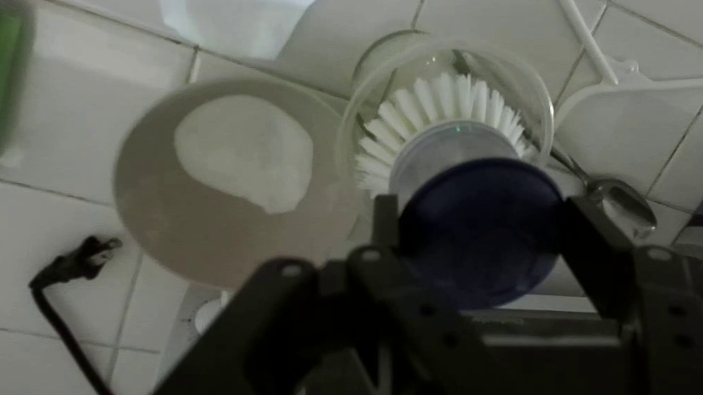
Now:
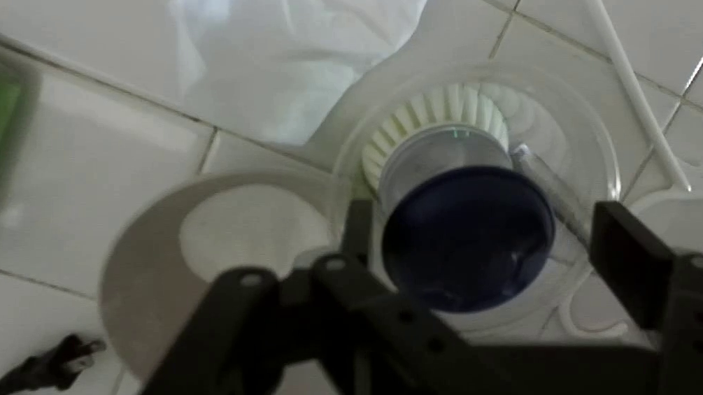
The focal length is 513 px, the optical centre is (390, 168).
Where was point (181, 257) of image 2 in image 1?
[178, 162]
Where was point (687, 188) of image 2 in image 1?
[615, 82]
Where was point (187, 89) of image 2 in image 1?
[167, 15]
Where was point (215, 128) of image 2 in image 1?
[195, 49]
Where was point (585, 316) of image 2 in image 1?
hidden
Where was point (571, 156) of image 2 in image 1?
[511, 58]
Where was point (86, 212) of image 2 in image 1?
[91, 129]
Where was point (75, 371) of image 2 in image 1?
[98, 263]
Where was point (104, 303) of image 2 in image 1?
[119, 197]
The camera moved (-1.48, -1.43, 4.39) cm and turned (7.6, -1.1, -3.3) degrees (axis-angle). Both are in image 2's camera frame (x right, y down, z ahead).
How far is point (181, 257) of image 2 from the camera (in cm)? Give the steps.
Match in image 1: (178, 162)
Lens distortion: small
Corrected for the turn = (178, 162) rotated by (-7.6, 1.1, 3.3) degrees = (187, 218)
Parallax in y = 218 − 257 = -39 px
Pixels from centre = 218 − 168 = 50 px
Depth = (focal length × move down − pixels from centre × move ahead) ÷ parallax = (513 × (-1.43) − 50 × 4.39) ÷ (-39) = (-733.59 − 219.5) ÷ (-39) = -953.09 ÷ (-39) = 24.4 cm
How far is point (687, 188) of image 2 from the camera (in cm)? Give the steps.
Match in image 1: (615, 82)
Lens distortion: small
Corrected for the turn = (615, 82) rotated by (-7.6, 1.1, 3.3) degrees = (627, 164)
Parallax in x = 627 − 687 = -60 px
Pixels from centre = 627 − 390 = 237 px
Depth = (focal length × move right − pixels from centre × move ahead) ÷ parallax = (513 × (-1.48) − 237 × 4.39) ÷ (-60) = (-759.24 − 1040.43) ÷ (-60) = -1799.67 ÷ (-60) = 30.0 cm
